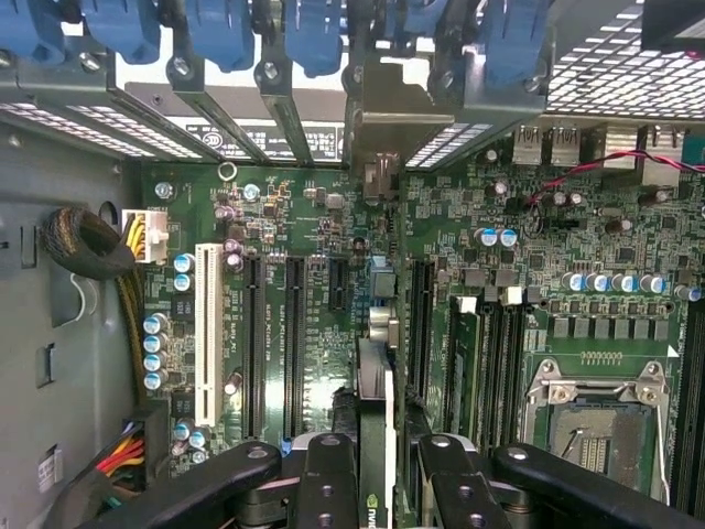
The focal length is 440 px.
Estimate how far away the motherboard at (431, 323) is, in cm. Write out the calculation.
True size ≈ 27.3 cm
Edge pixels: (145, 308), (684, 337)
Apparent size = sqrt((684 - 145)^2 + (337 - 308)^2) = 540 px
Depth = focal length * true size / apparent size = 440 * 27.3 / 540 = 22.2 cm
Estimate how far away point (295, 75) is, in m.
0.099
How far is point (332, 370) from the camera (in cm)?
21.7
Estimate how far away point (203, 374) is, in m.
0.203
